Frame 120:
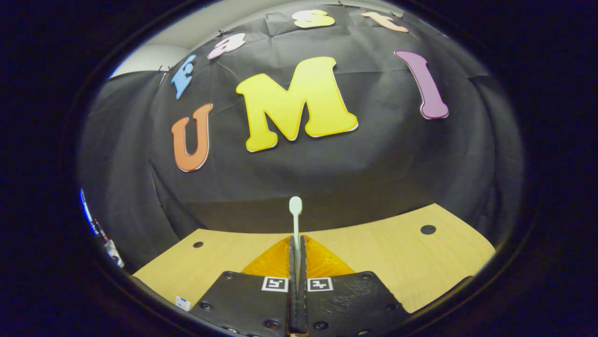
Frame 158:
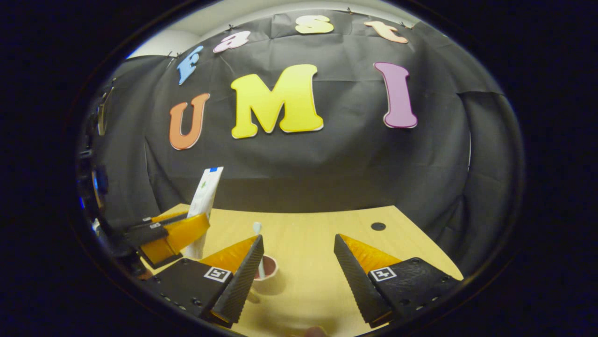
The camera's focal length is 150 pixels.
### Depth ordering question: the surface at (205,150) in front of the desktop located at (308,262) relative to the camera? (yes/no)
no

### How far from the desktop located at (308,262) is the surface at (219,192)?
The Euclidean distance from the surface at (219,192) to the desktop located at (308,262) measures 480 mm.

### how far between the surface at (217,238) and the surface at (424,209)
The distance of the surface at (217,238) from the surface at (424,209) is about 839 mm.

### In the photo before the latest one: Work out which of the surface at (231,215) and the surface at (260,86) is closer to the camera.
Of the surface at (260,86) and the surface at (231,215), the one nearer the lens is the surface at (260,86).

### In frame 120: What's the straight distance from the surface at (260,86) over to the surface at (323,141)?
In the real scene, the surface at (260,86) and the surface at (323,141) are separated by 291 mm, point to point.

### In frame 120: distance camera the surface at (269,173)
The scene depth at the surface at (269,173) is 440 mm.

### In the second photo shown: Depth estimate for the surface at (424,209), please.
The distance between the camera and the surface at (424,209) comes out to 475 mm.

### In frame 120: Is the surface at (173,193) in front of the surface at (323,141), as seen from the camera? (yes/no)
no

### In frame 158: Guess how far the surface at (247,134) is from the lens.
From the look of it, the surface at (247,134) is 499 mm from the camera.

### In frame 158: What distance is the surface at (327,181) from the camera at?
From the lens, the surface at (327,181) is about 516 mm away.

